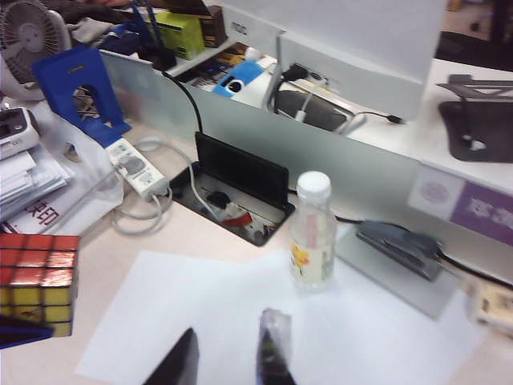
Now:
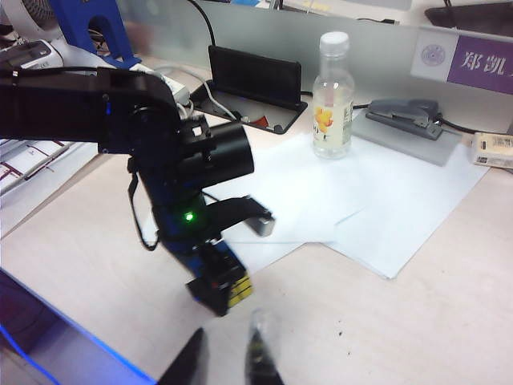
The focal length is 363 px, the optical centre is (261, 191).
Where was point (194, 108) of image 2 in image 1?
[172, 198]
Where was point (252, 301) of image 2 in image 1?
out of view
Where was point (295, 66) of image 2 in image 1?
[282, 171]
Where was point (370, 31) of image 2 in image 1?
[365, 154]
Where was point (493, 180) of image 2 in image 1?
[491, 350]
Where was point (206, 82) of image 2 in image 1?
[191, 164]
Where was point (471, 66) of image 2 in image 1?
[478, 214]
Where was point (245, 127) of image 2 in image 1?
[222, 232]
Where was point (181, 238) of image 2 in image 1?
moved
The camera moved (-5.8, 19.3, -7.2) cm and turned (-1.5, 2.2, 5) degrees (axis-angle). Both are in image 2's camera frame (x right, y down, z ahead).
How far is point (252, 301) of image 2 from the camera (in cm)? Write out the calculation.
In image 1: out of view, so can't triangulate
Estimated depth ≈ 48.3 cm
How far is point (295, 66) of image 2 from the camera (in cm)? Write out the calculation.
In image 1: (282, 171)
Lens distortion: small
Without the rotation = (282, 171) rotated by (1.5, -2.2, -5) degrees = (266, 160)
Shift in y = 160 − 66 = 94 px
Pixels from centre = 160 − 191 = -31 px
Depth = (focal length × move down − pixels from centre × move ahead) / shift = (363 × 19.3 − (-31) × (-7.2)) / 94 = (7005.9 − 223.2) / 94 = 6782.7 / 94 = 72.2 cm
